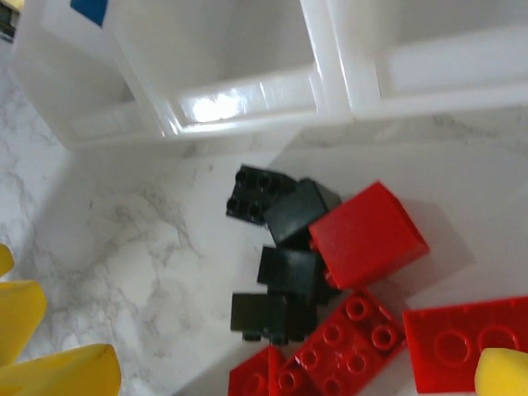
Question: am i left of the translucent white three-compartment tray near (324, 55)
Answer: yes

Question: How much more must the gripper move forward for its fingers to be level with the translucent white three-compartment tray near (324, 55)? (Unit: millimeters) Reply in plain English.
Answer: Estimated 100mm.

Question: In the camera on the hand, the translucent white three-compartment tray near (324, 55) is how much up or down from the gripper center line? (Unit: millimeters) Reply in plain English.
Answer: You need 73mm up.

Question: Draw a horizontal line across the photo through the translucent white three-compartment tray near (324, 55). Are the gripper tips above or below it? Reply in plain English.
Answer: The gripper tips appear below the translucent white three-compartment tray near (324, 55) in the photo.

